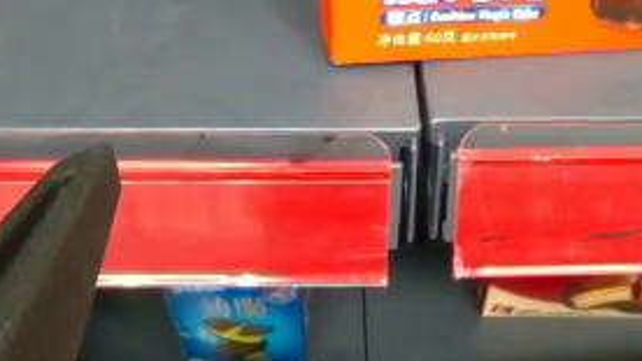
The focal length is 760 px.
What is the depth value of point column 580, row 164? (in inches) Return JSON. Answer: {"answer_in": 8.5}
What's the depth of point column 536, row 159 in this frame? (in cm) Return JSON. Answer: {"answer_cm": 21.7}
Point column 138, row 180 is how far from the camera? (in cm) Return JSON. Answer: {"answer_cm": 22.0}
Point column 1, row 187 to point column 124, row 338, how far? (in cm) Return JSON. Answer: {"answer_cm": 42.9}
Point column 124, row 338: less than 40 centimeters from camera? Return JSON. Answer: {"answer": false}
